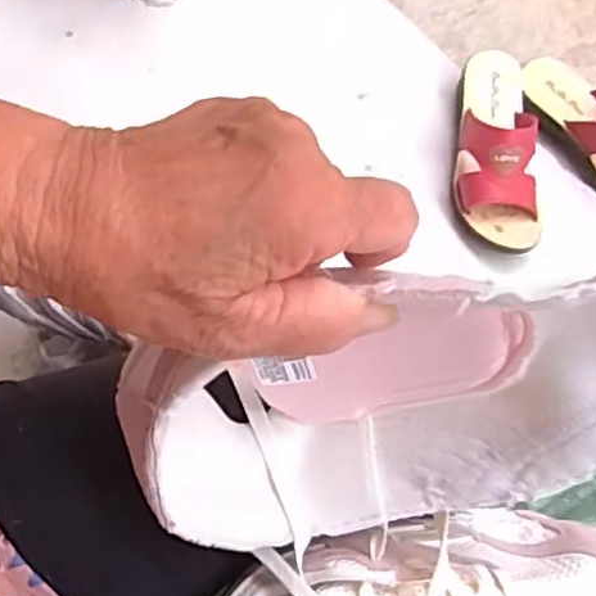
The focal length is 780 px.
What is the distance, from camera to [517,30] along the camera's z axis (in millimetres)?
971

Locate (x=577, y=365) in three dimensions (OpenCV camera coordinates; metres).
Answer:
(0.101, 0.026, 0.299)

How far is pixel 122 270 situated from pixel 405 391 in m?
0.165

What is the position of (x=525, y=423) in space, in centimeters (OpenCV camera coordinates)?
(8.9, 5.1, 31.6)

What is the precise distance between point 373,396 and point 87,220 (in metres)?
0.174

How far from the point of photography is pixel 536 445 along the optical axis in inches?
12.41

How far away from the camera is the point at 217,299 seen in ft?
0.689

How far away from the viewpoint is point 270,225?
0.206m

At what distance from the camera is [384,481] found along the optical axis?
34.8 cm

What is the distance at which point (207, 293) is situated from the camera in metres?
0.209

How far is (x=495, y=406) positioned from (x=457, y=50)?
28.32 inches

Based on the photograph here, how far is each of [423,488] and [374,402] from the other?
0.043m

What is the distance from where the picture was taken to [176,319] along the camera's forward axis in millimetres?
215

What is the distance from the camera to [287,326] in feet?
0.731

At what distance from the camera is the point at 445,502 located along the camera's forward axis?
33.3cm

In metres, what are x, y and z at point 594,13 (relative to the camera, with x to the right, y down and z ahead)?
(0.341, -0.329, 0.987)
